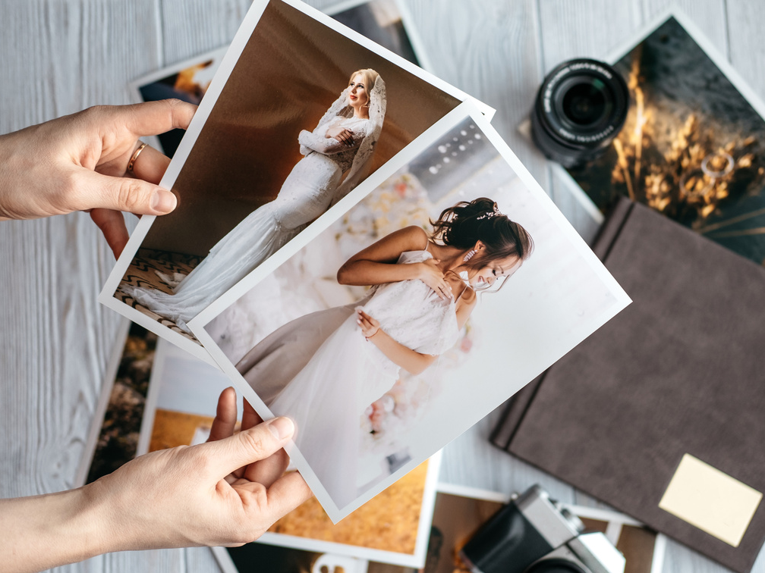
what depth is the photograph of flowers at (716, 158) at
Use centimetres.
46.5
Is the black camera lens at (579, 111) less than 100 cm away from where the picture was taken? Return a boolean.
True
How far into the scene is the spot at pixel (93, 411), counting from the camera in centimetres?
46.3
Can you measure the photograph of flowers at (716, 158) to the black camera lens at (579, 111) in centimetres?
10.5
The spot at pixel (4, 266) closer than 94 cm to the lens? Return a boolean.
True
The spot at pixel (417, 380) is less than 30 cm from camera, true? Return a boolean.
False
